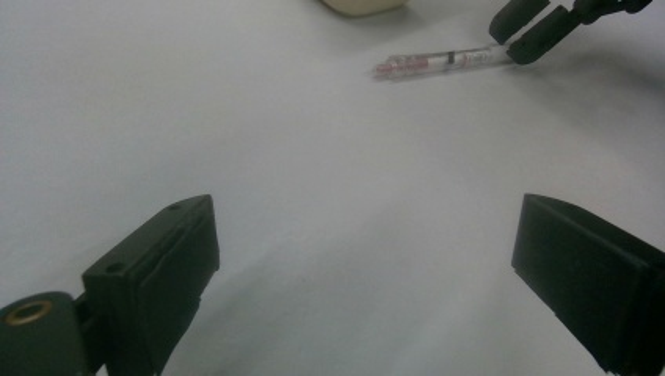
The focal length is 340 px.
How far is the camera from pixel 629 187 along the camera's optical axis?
197mm

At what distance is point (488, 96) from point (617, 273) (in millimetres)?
183

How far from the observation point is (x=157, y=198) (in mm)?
136

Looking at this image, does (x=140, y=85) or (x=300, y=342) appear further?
(x=140, y=85)

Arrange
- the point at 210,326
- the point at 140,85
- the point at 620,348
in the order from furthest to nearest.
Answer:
the point at 140,85 → the point at 210,326 → the point at 620,348

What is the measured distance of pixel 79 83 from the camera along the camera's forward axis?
0.161 metres

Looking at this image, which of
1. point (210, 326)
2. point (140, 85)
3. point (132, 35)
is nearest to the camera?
point (210, 326)

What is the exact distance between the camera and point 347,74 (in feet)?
0.677

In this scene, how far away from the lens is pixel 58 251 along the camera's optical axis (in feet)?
0.384

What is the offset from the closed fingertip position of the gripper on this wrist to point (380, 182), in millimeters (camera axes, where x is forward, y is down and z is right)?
(49, -10, 13)

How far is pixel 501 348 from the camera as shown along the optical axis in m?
0.128

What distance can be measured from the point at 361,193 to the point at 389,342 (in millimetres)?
64

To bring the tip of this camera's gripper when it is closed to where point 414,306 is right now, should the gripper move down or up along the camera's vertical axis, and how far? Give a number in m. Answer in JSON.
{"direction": "down", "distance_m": 0.038}

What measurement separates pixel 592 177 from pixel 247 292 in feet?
0.657

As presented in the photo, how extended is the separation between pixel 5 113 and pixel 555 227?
0.679 ft

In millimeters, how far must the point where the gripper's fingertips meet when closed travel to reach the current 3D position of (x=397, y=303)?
43

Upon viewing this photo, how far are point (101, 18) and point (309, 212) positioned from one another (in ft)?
0.556

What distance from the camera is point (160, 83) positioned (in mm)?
172

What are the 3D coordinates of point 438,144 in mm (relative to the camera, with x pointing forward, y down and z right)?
(186, -24, 58)

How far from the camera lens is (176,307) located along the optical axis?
2.80 inches

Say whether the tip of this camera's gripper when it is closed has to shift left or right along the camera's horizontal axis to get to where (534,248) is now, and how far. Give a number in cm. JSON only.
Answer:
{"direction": "right", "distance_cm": 4.2}

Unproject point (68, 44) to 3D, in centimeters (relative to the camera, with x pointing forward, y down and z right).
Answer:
(17.5, -7.5, -13.7)

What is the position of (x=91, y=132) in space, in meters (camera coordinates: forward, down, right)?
(0.147, -0.024, -0.105)

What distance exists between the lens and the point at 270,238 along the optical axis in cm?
13.5

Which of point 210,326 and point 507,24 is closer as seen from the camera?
point 210,326

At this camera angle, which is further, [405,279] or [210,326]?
[405,279]

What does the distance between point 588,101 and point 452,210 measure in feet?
0.557
